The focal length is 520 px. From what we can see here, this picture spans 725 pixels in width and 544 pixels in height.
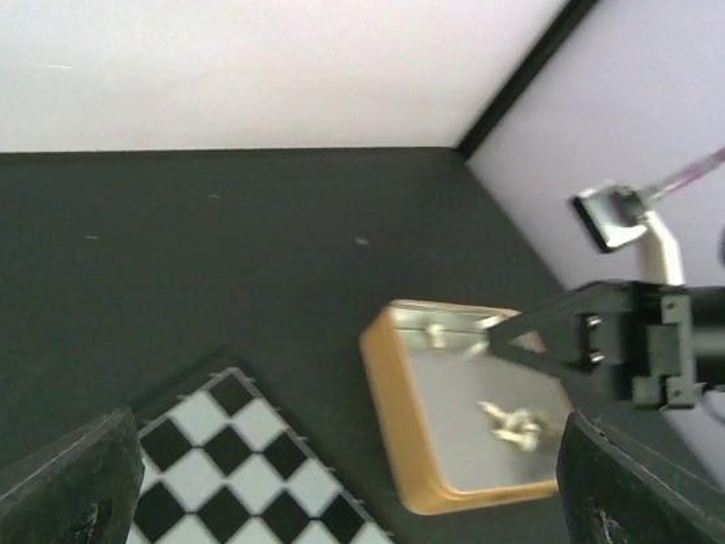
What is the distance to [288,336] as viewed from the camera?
0.482m

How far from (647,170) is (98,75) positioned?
26.61 inches

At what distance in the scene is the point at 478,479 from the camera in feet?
1.578

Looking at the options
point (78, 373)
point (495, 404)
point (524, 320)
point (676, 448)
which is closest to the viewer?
point (524, 320)

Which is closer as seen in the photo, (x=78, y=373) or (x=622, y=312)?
(x=622, y=312)

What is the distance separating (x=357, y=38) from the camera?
1.929 ft

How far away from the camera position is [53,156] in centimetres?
48.3

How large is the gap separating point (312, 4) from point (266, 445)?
0.425 m

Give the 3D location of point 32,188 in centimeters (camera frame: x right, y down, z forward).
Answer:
(-29.6, -7.5, 45.0)

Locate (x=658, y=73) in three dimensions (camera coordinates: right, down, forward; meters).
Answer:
(0.387, -0.260, 0.677)

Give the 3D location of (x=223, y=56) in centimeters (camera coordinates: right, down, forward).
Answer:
(-14.1, -21.9, 51.6)

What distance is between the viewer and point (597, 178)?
75.5 cm

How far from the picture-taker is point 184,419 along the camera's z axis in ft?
1.232

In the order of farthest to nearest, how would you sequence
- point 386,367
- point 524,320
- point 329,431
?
point 386,367, point 329,431, point 524,320

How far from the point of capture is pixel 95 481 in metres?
0.078

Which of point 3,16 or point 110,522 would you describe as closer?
point 110,522

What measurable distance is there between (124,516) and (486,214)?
2.437 ft

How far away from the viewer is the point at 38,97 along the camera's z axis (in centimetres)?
44.9

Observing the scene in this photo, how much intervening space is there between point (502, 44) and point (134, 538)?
72.9cm

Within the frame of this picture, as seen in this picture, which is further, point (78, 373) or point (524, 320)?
point (78, 373)

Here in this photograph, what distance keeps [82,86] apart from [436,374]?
44.0 cm

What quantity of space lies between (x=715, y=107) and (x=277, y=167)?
54.1 centimetres

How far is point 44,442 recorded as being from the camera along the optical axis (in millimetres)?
337
